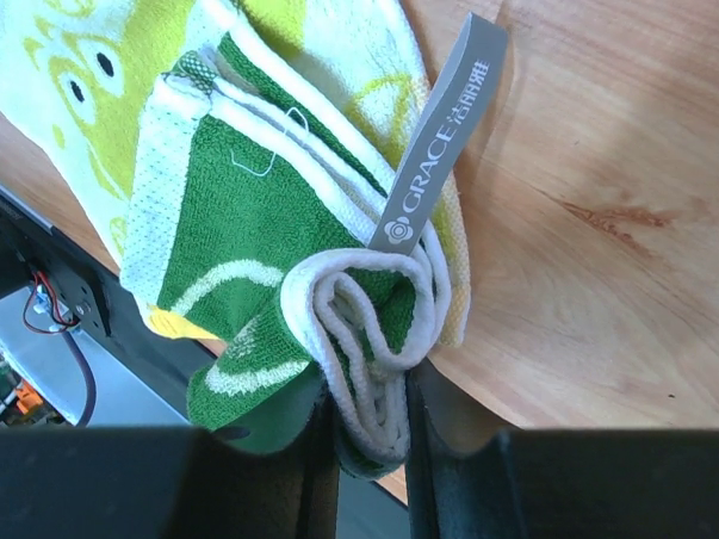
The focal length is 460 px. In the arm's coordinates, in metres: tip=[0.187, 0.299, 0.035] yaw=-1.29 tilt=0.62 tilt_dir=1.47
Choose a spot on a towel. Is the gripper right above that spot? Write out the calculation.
Towel: at (88, 59)
Spot straight below the gripper: (407, 310)
Gap right in the picture ~ -0.155 m
Gap up in the picture ~ 0.066 m
Picture right, in the arm's axes = (cos(yaw), sin(yaw)) = (cos(-1.29), sin(-1.29)) = (0.277, -0.961)
Picture up, in the arm's axes = (-sin(yaw), cos(yaw)) = (0.961, 0.277)
Move = gap right * picture right + gap up * picture up = -0.155 * (0.277, -0.961) + 0.066 * (0.961, 0.277) = (0.020, 0.167) m
New position = tip + move = (0.187, 0.299) + (0.020, 0.167) = (0.207, 0.466) m
Distance to move = sqrt(0.020**2 + 0.167**2) = 0.168 m
Lined up (within 0.02 m)? 0.168 >= 0.02, so no
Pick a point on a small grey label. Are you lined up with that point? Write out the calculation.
Small grey label: at (468, 82)
Spot straight below the gripper: (407, 310)
Gap right in the picture ~ 0.016 m
Gap up in the picture ~ 0.080 m
Picture right, in the arm's axes = (cos(yaw), sin(yaw)) = (cos(-1.29), sin(-1.29)) = (0.277, -0.961)
Picture up, in the arm's axes = (-sin(yaw), cos(yaw)) = (0.961, 0.277)
Move = gap right * picture right + gap up * picture up = 0.016 * (0.277, -0.961) + 0.080 * (0.961, 0.277) = (0.081, 0.007) m
New position = tip + move = (0.187, 0.299) + (0.081, 0.007) = (0.268, 0.306) m
Distance to move = sqrt(0.081**2 + 0.007**2) = 0.081 m
Lined up (within 0.02 m)? 0.081 >= 0.02, so no
